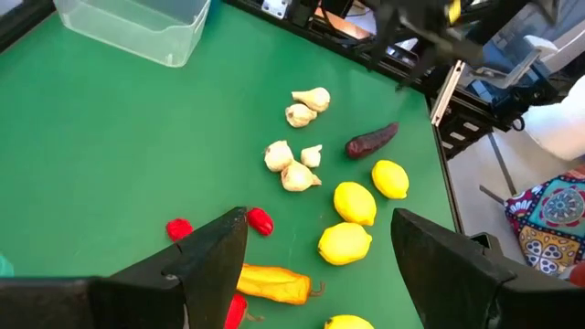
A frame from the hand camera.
Q: If you extend the line from the dark eggplant through the red pepper at x=259, y=218 beyond the red pepper at x=259, y=218, does it keep heading left or right horizontally?
A: Left.
Q: If the dark eggplant and the red pepper at x=259, y=218 were accidentally swapped, on which side of the dark eggplant would the red pepper at x=259, y=218 then be, right or left?
A: Right.
Q: Ranked by vertical place in the image, with rank 1 nearest the top edge, which of the red pepper at x=259, y=218 or the dark eggplant has the higher-numbered rank?
A: The red pepper.
